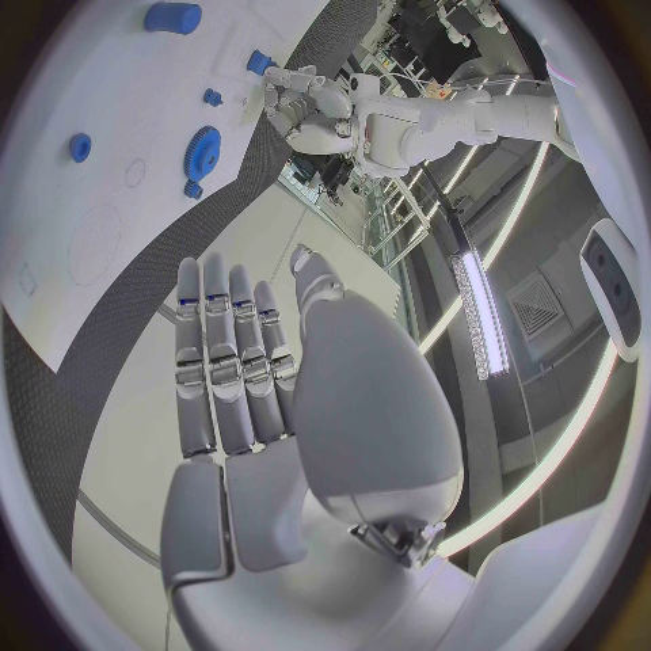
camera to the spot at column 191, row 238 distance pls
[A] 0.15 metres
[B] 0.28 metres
B
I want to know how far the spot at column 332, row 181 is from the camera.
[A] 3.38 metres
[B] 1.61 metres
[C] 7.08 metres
B
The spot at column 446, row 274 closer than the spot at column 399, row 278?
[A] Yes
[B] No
A
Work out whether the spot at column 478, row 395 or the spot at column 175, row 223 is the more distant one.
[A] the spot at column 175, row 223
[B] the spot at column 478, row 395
B
